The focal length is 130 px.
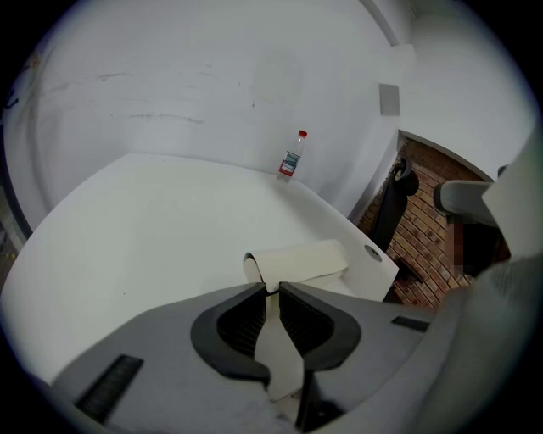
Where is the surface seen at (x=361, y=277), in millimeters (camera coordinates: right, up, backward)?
(182, -125, -215)

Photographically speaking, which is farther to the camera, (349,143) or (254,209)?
(349,143)

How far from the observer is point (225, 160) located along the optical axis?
50.1 cm

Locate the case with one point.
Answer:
(299, 259)

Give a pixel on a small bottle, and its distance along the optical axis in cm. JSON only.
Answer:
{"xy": [292, 156], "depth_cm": 49.9}

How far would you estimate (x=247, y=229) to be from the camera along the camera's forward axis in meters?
0.227

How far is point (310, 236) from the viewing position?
27.5 centimetres

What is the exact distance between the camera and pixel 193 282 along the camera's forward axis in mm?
121

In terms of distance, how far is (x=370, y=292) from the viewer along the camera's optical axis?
0.613 ft

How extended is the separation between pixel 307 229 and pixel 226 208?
19.0 centimetres

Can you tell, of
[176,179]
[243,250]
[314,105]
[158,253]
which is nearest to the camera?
[158,253]

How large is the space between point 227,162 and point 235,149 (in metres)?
0.063

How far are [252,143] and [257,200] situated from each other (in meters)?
0.325

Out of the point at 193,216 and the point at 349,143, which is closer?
the point at 193,216

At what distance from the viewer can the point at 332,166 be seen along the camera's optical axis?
0.767 m

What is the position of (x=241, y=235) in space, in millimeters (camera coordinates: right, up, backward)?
(-51, -32, -210)

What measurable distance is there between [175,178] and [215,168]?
176 millimetres

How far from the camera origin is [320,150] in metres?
0.658

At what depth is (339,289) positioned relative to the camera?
0.175 metres
